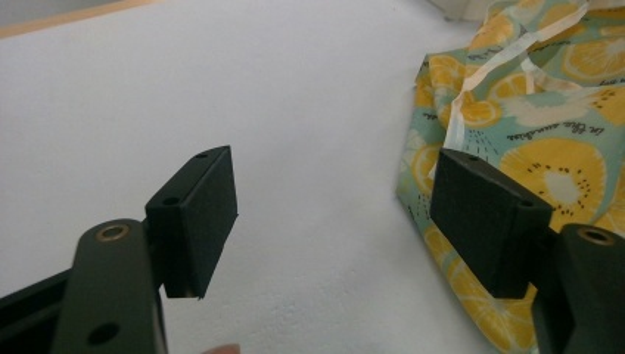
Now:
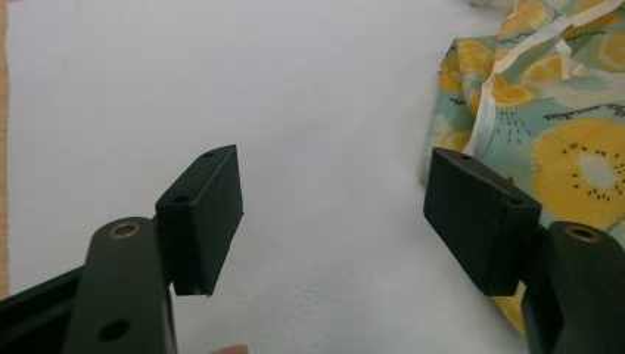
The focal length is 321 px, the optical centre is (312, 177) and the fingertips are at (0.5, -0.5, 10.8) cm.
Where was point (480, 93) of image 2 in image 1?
[450, 109]
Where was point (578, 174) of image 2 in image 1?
[544, 191]
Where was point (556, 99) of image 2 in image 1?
[518, 118]
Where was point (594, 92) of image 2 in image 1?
[554, 108]
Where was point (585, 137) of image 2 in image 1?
[548, 156]
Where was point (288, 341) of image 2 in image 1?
out of view
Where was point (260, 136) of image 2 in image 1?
[242, 153]
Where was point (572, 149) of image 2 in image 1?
[536, 168]
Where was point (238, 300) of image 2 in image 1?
[218, 322]
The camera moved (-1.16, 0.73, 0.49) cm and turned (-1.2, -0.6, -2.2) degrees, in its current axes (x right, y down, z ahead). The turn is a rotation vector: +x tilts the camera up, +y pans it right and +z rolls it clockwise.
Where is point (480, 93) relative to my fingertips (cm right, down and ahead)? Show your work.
Match in image 1: (450, 109)
Lens distortion: small
With the camera's turn undone = (450, 109) rotated by (1.2, 0.6, 2.2) degrees = (457, 107)
Parallax in x = 457 - 480 = -23 px
Pixels from centre = 457 - 312 = 145 px
Depth = (focal length * move right - pixels from centre * move ahead) / parallax = (321 * (-1.16) - 145 * 0.49) / (-23) = (-372.36 - 71.05) / (-23) = -443.41 / (-23) = 19.3 cm
Right of the camera = (x - centre x) * depth / focal length = (480 - 312) * 19.3 / 321 = 10.1 cm
Down from the camera = (y - centre y) * depth / focal length = (93 - 177) * 19.3 / 321 = -5.1 cm
Offset = (right, down, depth) - fingertips = (10.1, -5.1, 19.3) - (0.5, -0.5, 10.8) = (9.6, -4.6, 8.5) cm
Between the fingers? no
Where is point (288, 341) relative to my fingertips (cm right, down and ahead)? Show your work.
Match in image 1: out of view, so can't triangulate
Depth: about 14.4 cm
Right of the camera = (x - centre x) * depth / focal length = (288 - 312) * 14.4 / 321 = -1.1 cm
Down from the camera = (y - centre y) * depth / focal length = (341 - 177) * 14.4 / 321 = 7.4 cm
Offset = (right, down, depth) - fingertips = (-1.1, 7.4, 14.4) - (0.5, -0.5, 10.8) = (-1.6, 7.9, 3.6) cm
Between the fingers? no
